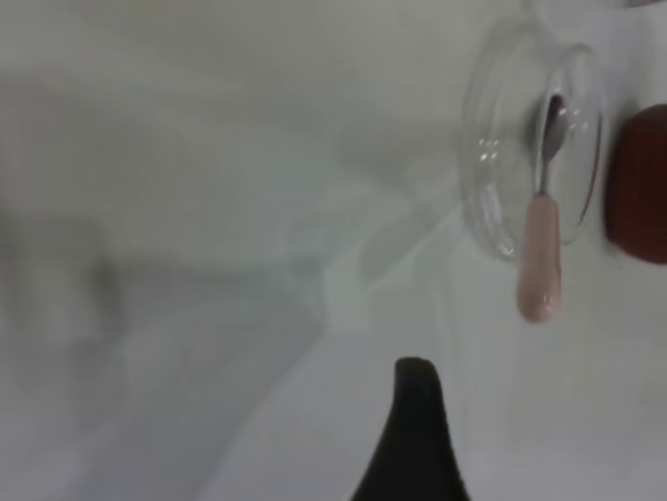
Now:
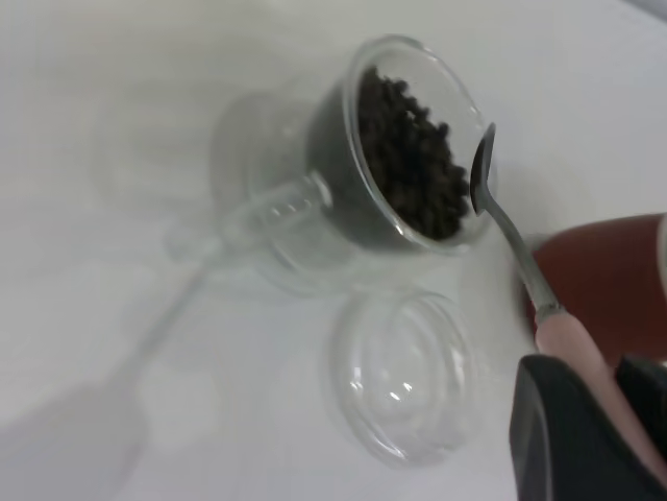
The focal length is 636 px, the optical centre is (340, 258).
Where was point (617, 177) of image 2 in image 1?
out of view
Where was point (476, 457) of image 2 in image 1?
hidden
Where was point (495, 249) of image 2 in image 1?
[609, 90]
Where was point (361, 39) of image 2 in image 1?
out of view
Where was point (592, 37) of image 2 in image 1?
out of view
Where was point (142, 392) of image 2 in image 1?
out of view
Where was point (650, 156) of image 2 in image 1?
out of view
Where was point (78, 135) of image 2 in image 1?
out of view
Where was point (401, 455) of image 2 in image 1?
[490, 232]
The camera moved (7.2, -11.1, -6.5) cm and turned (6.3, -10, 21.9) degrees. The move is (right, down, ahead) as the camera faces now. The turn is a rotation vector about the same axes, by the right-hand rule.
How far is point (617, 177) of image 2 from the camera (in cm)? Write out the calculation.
Match in image 1: out of view, so can't triangulate
Depth by eye ~ 54.3 cm
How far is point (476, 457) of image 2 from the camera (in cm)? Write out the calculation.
Match in image 1: hidden, so can't triangulate
Depth by eye ~ 35.1 cm
